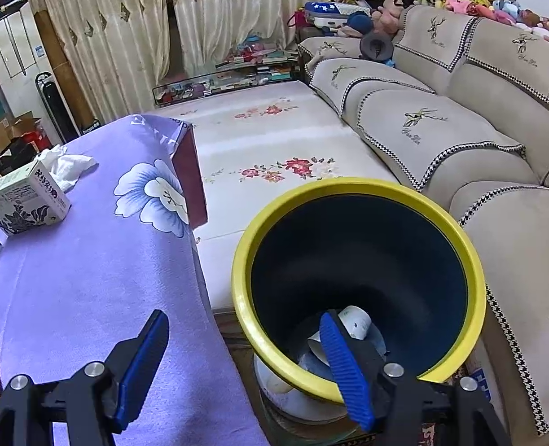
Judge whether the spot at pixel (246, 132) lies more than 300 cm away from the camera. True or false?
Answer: false
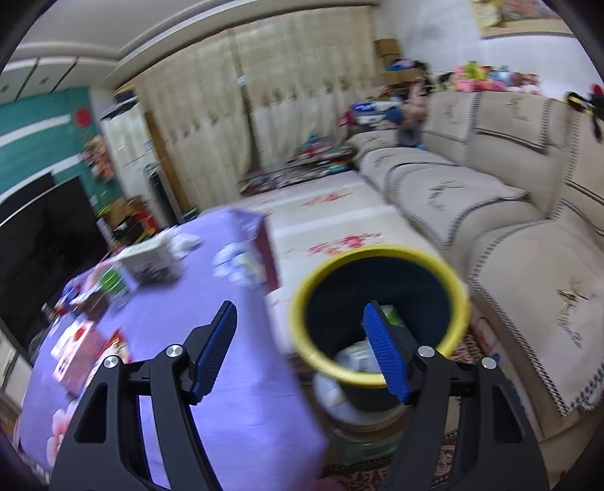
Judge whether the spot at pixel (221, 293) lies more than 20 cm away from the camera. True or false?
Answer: true
